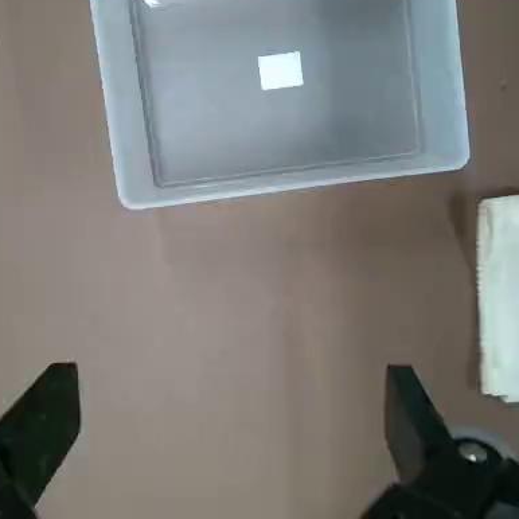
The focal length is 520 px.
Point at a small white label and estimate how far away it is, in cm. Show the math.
Location: (280, 71)
Endpoints: (260, 73), (301, 68)
Size in pixels = √((301 − 260)² + (73 − 68)²) = 41 px
Real size ≈ 4.5 cm
Depth = focal length × real size / size in pixels = 520 × 4.5 / 41 = 57.1 cm
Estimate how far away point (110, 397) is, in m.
0.597
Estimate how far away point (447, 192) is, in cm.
57.6
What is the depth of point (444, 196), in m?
0.576
